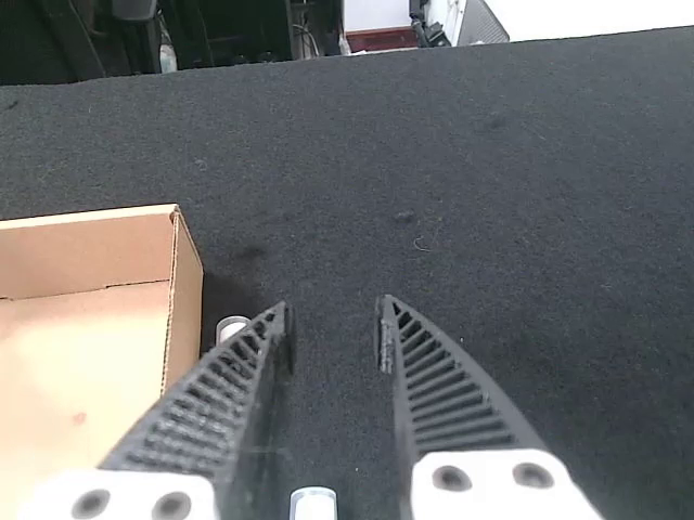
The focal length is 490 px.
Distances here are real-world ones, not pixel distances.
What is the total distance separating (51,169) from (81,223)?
13.0 centimetres

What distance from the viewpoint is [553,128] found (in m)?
0.332

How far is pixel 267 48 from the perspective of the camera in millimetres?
1480

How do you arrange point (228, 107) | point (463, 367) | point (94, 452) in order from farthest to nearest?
1. point (228, 107)
2. point (94, 452)
3. point (463, 367)

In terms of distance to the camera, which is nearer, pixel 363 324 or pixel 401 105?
pixel 363 324

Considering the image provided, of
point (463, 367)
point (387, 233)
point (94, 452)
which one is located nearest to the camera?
point (463, 367)

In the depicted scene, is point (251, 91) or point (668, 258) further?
point (251, 91)

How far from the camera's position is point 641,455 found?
0.662ft

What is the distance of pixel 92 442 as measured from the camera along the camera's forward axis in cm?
21.2

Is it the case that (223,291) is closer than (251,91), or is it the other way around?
(223,291)

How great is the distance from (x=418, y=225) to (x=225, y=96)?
7.32 inches

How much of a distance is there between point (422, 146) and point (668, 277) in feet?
0.522

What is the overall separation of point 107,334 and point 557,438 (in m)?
0.213

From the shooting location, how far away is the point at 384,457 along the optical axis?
0.204m

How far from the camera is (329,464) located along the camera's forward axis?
8.02 inches

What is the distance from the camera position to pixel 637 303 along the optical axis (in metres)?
0.246

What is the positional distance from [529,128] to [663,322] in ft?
0.504

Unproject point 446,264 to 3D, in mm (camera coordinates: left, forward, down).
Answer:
(-57, 264, 6)

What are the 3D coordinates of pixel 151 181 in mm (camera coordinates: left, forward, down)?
(120, 313, -47)

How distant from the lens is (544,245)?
0.888 feet

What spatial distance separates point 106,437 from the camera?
213 millimetres

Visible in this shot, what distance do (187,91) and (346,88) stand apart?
0.121 m

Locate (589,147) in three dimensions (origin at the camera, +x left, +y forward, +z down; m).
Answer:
(-0.161, 0.318, -0.069)
